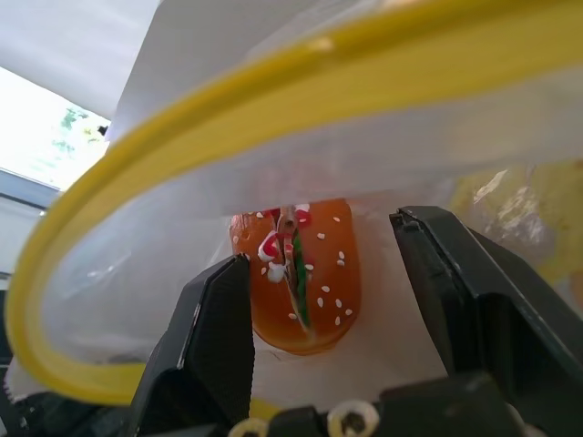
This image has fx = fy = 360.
How far does point x=338, y=292 lie from the point of view of this shot? Answer: 0.102 meters
I need to know which is nearer the camera, point x=473, y=322 or point x=507, y=55. Answer: point x=473, y=322
At what distance from the camera does point x=491, y=253 appear? Answer: 0.066 meters
